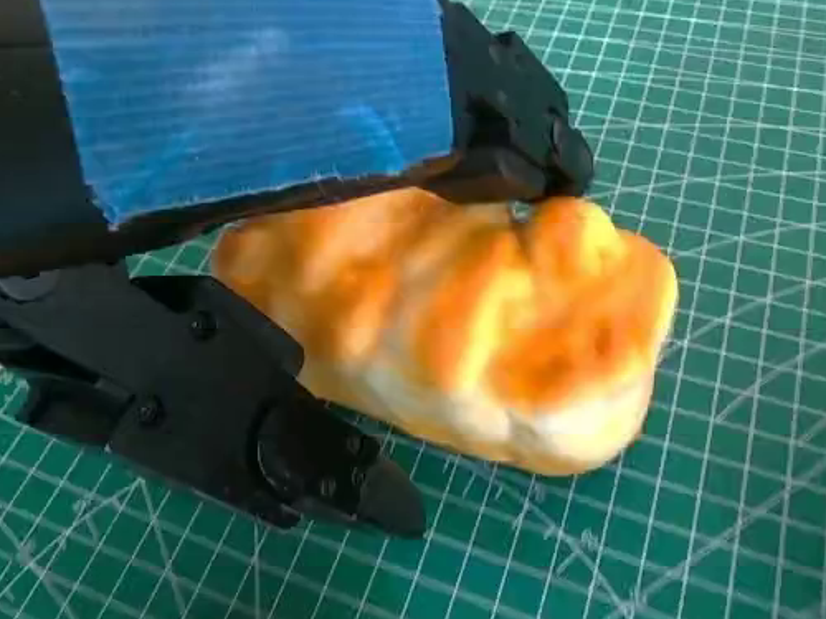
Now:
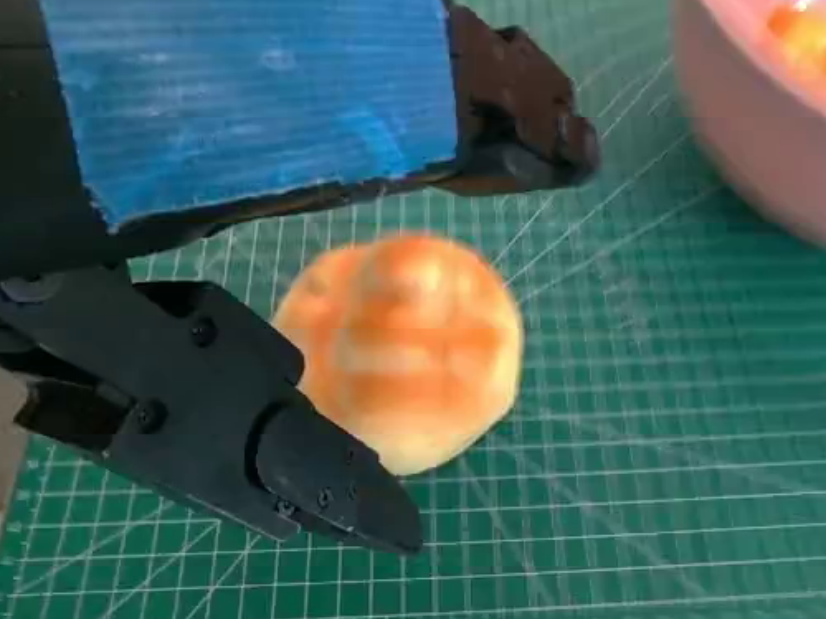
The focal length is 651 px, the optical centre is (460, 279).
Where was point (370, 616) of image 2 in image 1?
out of view
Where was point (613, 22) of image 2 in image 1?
out of view
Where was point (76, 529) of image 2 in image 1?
out of view
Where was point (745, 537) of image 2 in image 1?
out of view
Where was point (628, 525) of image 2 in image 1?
out of view
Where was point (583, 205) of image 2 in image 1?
out of view
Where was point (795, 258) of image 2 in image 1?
out of view
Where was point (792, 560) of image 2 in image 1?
out of view
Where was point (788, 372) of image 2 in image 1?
out of view
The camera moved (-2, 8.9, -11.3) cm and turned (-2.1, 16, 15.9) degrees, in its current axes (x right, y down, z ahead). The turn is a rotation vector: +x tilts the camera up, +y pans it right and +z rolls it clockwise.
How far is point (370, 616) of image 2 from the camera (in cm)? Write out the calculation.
Match in image 1: out of view, so can't triangulate
Depth by eye ≈ 18.9 cm
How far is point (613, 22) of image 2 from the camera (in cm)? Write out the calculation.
Match in image 1: out of view, so can't triangulate
Depth by eye ≈ 31.1 cm
